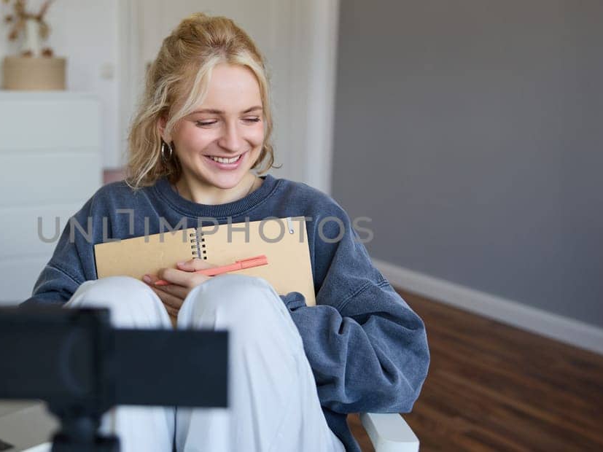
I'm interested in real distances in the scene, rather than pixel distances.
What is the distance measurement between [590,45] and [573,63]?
3.4 inches

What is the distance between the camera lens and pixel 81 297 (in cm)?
92

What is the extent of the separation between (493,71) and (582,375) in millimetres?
1187

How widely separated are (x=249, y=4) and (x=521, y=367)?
7.16 ft

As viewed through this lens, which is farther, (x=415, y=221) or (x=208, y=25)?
(x=415, y=221)

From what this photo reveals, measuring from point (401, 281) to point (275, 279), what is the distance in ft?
9.00

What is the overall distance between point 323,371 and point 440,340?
7.15 feet

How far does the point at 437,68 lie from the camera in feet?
11.8

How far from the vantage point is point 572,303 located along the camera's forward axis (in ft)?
10.4

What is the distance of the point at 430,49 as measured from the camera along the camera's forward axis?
3.60 m

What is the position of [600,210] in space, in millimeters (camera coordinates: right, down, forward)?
(1001, -53, 3039)

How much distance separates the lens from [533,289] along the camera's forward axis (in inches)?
131

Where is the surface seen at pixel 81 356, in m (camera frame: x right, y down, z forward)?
(-0.11, 0.07, 0.43)

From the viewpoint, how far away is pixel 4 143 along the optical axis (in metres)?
3.07

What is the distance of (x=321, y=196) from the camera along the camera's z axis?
1371 millimetres

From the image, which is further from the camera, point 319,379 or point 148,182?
point 148,182

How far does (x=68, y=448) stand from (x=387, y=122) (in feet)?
11.4

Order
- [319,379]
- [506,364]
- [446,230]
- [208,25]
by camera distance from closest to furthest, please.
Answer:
[319,379]
[208,25]
[506,364]
[446,230]

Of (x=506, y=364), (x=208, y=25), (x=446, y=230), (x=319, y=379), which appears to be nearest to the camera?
(x=319, y=379)

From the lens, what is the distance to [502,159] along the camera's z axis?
11.0ft

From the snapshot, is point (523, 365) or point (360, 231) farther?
point (360, 231)

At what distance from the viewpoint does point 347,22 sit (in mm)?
4015

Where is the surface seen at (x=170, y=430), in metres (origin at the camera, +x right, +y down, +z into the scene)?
(-0.15, 0.23, 0.97)
